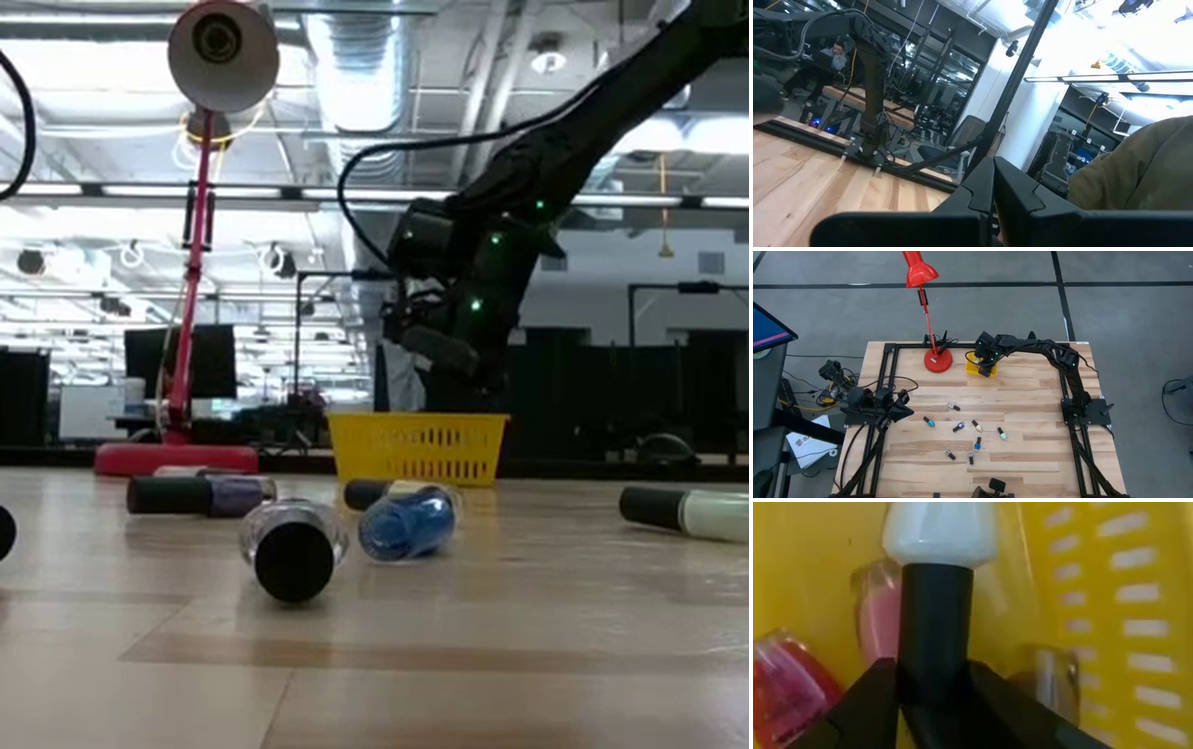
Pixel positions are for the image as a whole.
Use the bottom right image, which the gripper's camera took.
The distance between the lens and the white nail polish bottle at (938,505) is 10.0cm.
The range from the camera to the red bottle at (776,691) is 11.4cm.
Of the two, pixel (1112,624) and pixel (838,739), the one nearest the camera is pixel (838,739).
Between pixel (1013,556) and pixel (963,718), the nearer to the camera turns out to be pixel (963,718).
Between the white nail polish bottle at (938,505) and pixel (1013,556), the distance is 3.9cm.
